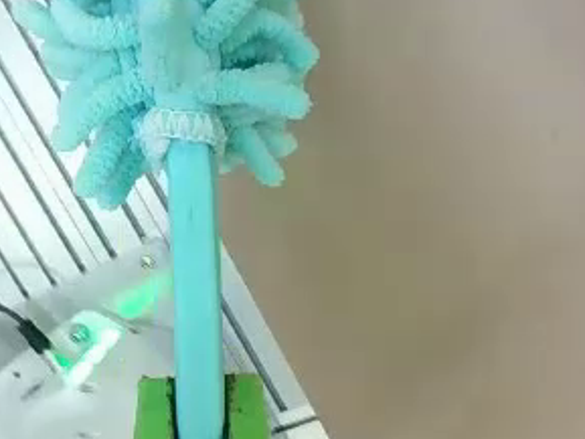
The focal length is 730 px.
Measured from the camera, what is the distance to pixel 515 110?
35.0cm

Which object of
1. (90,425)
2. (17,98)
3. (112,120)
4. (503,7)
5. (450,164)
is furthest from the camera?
(17,98)

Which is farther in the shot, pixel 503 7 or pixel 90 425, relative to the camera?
pixel 90 425

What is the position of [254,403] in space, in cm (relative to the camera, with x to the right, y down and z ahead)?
(-0.6, 3.4, 13.2)

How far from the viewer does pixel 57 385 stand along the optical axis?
1.620 ft

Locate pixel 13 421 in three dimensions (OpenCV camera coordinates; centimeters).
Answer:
(-20.9, 15.7, 51.7)

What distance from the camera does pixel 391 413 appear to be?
0.413 meters

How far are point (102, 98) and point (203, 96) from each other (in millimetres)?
21

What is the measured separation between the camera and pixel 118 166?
0.147m

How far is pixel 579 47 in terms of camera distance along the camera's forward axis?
1.103 feet

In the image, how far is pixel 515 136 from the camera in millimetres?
354

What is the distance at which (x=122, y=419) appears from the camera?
45.5cm

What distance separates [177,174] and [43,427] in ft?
1.261

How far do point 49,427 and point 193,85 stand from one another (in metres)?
0.385

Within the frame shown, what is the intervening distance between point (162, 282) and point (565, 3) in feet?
1.154

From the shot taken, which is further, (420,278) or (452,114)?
(420,278)

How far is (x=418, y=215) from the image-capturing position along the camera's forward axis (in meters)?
0.372

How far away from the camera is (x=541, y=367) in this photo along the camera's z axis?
39.6 centimetres

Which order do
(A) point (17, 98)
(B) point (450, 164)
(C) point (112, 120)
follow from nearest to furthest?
(C) point (112, 120), (B) point (450, 164), (A) point (17, 98)

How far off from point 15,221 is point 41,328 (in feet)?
0.296

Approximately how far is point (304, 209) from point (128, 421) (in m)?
0.191

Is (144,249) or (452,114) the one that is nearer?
(452,114)

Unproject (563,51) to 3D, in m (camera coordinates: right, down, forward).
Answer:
(0.135, -0.080, 0.338)
